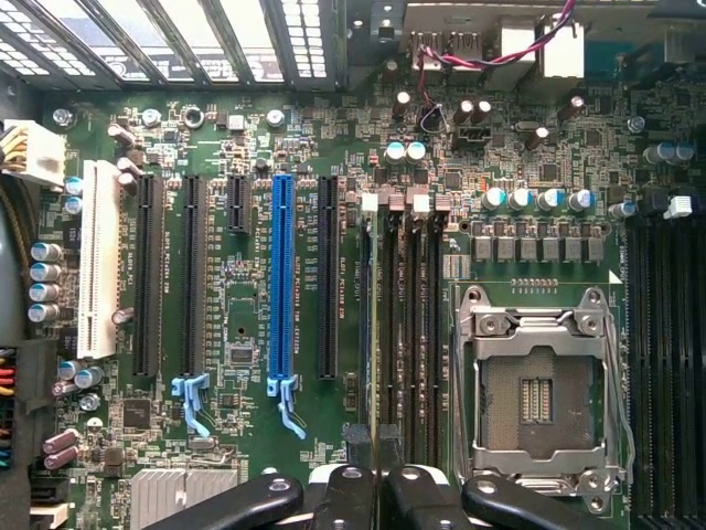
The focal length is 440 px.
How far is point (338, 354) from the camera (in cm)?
20.1
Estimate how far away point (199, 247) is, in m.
0.199
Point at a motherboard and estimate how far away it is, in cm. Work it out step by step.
Position in the image: (280, 271)
Edge pixels: (36, 301), (628, 299)
Size in the image = √((628 − 36)² + (301 − 299)²) = 592 px
Physical size ≈ 27.2 cm
Depth = focal length × physical size / size in the image = 440 × 27.2 / 592 = 20.2 cm
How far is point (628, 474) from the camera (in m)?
0.196
